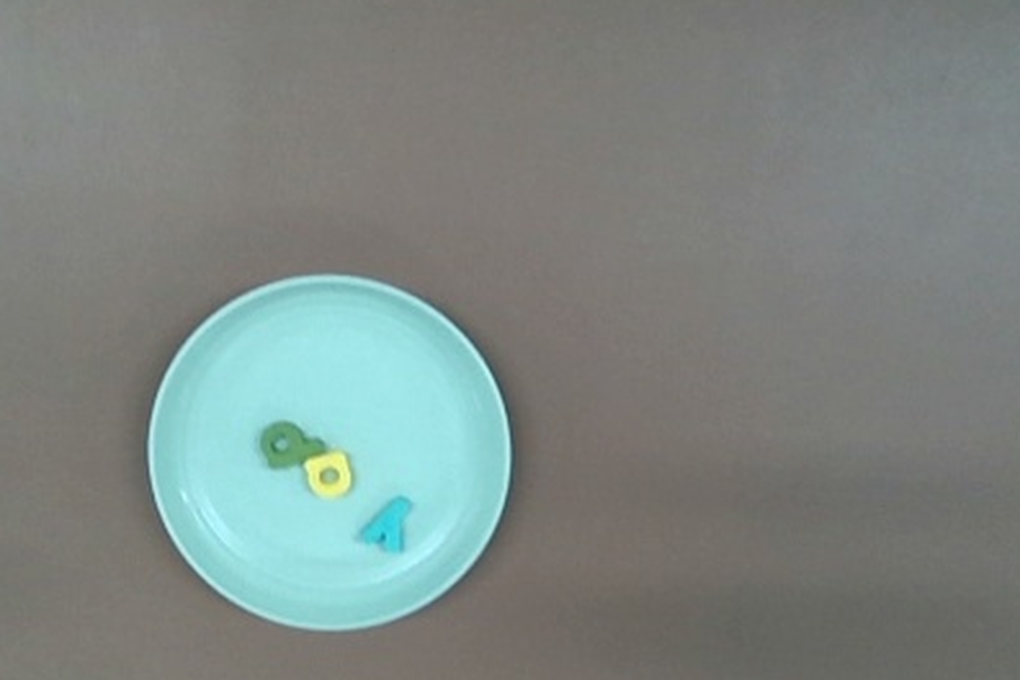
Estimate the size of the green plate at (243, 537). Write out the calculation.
Real size ≈ 20.0 cm
Opposite edges: (148, 453), (511, 453)
Size in pixels = 511 − 148 = 363 px
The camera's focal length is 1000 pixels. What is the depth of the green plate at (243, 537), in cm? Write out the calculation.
Distance from the camera = focal length × real size / size in pixels = 1000 × 20.0 / 363 = 55.1 cm
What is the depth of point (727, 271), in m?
0.552
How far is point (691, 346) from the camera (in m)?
0.560
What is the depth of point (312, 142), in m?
0.539
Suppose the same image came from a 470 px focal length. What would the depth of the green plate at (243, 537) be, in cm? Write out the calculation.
Distance from the camera = focal length × real size / size in pixels = 470 × 20.0 / 363 = 25.9 cm
